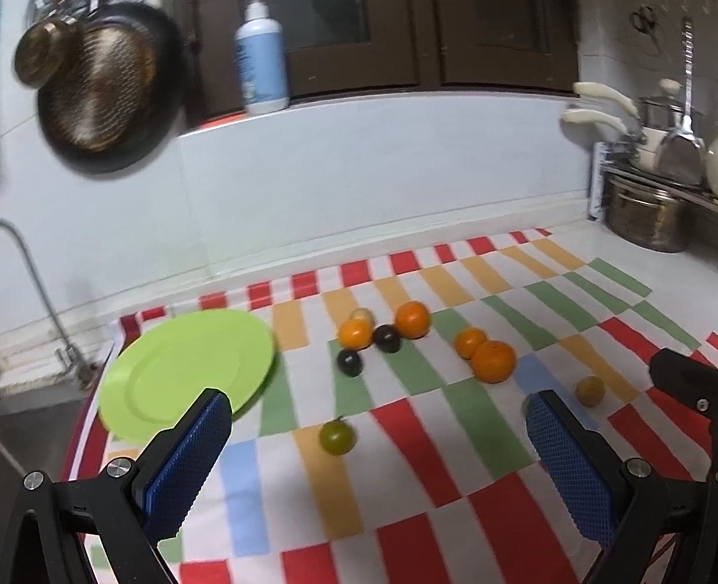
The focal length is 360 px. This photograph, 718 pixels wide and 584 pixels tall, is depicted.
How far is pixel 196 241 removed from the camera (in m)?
0.453

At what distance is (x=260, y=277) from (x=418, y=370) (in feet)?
0.865

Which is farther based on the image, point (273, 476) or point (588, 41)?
point (588, 41)

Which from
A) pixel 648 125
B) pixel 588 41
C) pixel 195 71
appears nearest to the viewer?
pixel 195 71

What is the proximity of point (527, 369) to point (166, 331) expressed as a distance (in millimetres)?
425

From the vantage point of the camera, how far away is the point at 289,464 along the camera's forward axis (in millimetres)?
258

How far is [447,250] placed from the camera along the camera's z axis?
53.6cm

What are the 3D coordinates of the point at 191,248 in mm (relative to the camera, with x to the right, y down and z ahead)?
(-232, -59, 455)

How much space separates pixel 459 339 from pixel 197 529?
285 mm

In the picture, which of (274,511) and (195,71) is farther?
(195,71)

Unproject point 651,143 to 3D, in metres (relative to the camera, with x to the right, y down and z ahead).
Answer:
(0.503, -0.259, 0.426)

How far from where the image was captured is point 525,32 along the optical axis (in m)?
0.495

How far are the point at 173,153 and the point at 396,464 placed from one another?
42.8cm

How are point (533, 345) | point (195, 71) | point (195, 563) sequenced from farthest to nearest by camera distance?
point (195, 71)
point (533, 345)
point (195, 563)

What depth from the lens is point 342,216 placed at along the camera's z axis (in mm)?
500

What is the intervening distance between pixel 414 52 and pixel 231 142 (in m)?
0.321

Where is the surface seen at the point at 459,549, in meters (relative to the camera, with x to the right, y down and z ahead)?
(0.062, 0.165, 0.179)

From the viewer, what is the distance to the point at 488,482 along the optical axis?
21.9 cm

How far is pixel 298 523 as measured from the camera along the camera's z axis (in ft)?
0.692

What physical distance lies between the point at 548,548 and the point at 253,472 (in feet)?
0.732

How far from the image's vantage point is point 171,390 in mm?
339

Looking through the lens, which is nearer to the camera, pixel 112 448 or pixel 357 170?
pixel 112 448

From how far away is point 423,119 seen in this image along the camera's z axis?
0.464 m
